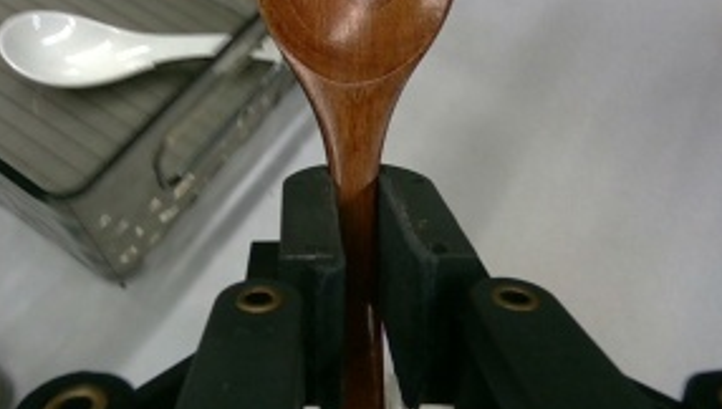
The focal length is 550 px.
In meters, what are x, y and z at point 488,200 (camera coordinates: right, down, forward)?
(0.058, -0.002, 0.260)

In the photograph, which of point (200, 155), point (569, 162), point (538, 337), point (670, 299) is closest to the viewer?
point (538, 337)

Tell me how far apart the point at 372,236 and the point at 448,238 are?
20 millimetres

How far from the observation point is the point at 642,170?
0.927 feet

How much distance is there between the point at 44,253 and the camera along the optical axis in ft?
0.70

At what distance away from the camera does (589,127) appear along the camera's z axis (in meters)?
0.29

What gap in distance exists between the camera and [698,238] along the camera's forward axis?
0.885 feet

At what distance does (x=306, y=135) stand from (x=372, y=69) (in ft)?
0.56

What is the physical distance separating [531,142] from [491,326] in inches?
8.96

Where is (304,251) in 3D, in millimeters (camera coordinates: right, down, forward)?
(-8, 6, 76)

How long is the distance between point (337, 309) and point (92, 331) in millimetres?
165

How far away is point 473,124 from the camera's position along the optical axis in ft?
0.91

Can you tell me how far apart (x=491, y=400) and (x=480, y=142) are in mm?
216

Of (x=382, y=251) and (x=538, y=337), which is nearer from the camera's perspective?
(x=538, y=337)

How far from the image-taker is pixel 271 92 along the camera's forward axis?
24.1 centimetres

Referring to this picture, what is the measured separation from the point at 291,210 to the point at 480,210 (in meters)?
0.18

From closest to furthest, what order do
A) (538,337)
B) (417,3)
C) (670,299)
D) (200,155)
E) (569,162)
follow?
1. (538,337)
2. (417,3)
3. (200,155)
4. (670,299)
5. (569,162)

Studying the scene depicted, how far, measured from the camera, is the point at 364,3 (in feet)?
0.29

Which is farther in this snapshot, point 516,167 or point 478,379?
point 516,167

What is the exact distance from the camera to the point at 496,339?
0.06 meters

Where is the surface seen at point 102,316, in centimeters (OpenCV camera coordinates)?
(-10.0, 4.4, 20.6)

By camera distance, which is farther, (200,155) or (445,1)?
(200,155)

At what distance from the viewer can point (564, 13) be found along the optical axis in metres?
0.33
